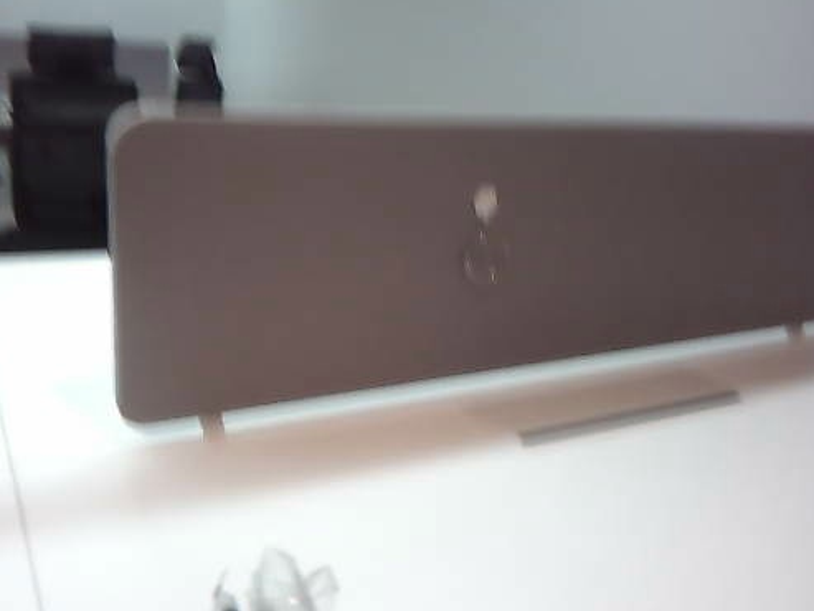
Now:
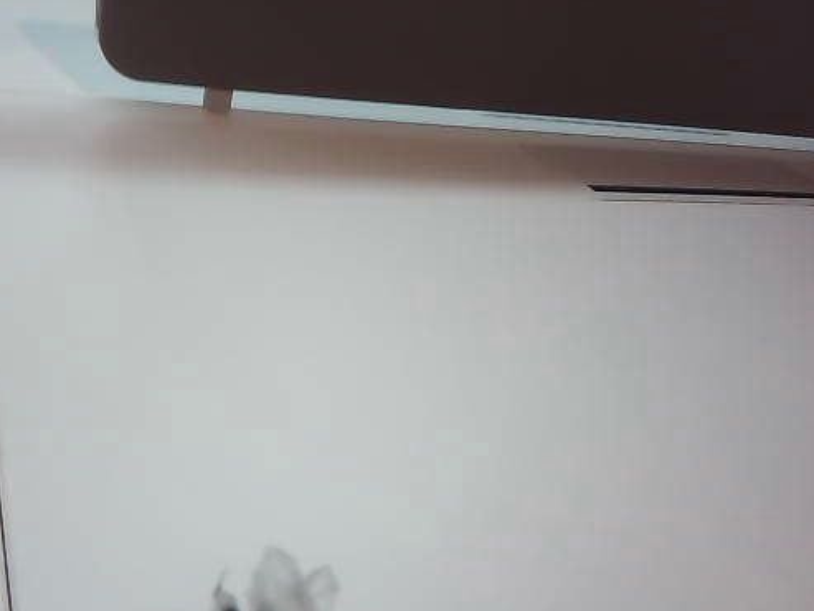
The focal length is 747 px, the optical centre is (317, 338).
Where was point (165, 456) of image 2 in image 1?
out of view
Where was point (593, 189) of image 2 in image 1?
[522, 435]
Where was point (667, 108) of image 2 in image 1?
[575, 348]
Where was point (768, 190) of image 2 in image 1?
[675, 401]
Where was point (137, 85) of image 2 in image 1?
[148, 427]
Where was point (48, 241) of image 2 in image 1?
[102, 606]
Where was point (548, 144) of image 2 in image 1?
[483, 399]
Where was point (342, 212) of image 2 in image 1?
[320, 517]
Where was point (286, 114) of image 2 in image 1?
[267, 425]
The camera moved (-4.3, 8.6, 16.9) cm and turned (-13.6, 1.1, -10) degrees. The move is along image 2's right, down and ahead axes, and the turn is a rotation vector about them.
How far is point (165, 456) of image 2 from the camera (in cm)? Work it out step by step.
Same point in image 1: out of view, so can't triangulate
Depth by eye ≈ 31.0 cm
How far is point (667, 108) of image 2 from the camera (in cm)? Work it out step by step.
Same point in image 1: (575, 348)
Lens distortion: small
Corrected for the turn = (575, 348) rotated by (13.6, -1.1, 10) degrees = (573, 214)
Shift in y = 214 - 108 = 106 px
Pixels from centre = 214 - 338 = -124 px
Depth = (focal length * move down - pixels from centre * move ahead) / shift = (747 * 8.6 - (-124) * 16.9) / 106 = (6424.2 - (-2095.6)) / 106 = 8519.8 / 106 = 80.4 cm
